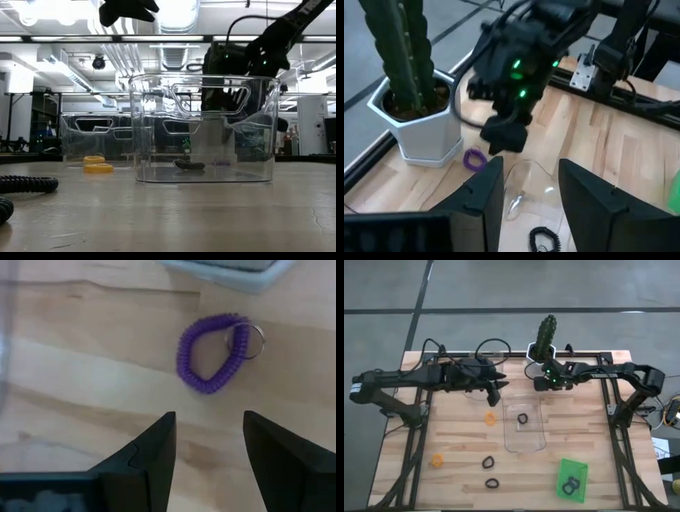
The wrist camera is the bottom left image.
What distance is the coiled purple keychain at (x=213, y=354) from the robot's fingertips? 2.2 in
